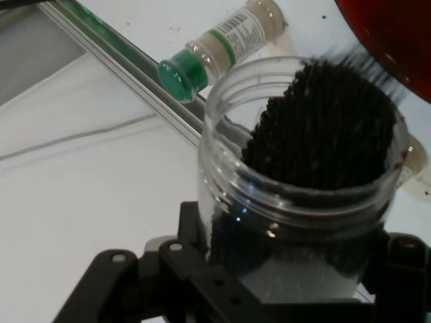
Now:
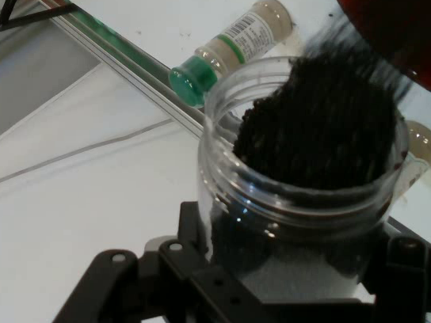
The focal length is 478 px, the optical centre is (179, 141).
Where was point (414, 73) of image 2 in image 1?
[407, 79]
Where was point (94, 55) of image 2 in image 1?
[80, 43]
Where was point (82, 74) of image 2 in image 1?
[67, 62]
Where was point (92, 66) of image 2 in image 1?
[77, 56]
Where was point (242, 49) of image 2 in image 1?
[234, 46]
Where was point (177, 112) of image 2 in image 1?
[160, 106]
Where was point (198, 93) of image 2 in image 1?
[187, 87]
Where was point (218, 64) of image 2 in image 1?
[208, 59]
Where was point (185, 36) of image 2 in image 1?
[175, 29]
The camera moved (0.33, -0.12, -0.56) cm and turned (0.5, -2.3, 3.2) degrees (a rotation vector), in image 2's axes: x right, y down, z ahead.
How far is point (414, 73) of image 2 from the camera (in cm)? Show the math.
In image 1: (407, 79)
Lens distortion: small
Without the rotation = (407, 79) rotated by (-0.5, 2.3, -3.2) degrees = (427, 69)
Shift in x = 427 - 414 = 13 px
Pixels from centre = 427 - 179 = 248 px
Depth = (focal length * move right - pixels from centre * move ahead) / shift = (478 * 0.33 - 248 * (-0.56)) / 13 = (157.74 - (-138.88)) / 13 = 296.62 / 13 = 22.8 cm
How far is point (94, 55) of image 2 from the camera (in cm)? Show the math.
In image 1: (80, 43)
Lens distortion: small
Without the rotation = (80, 43) rotated by (-0.5, 2.3, -3.2) degrees = (95, 53)
Shift in y = 53 - 55 = -2 px, too small to triangulate
Depth ~ 105.2 cm
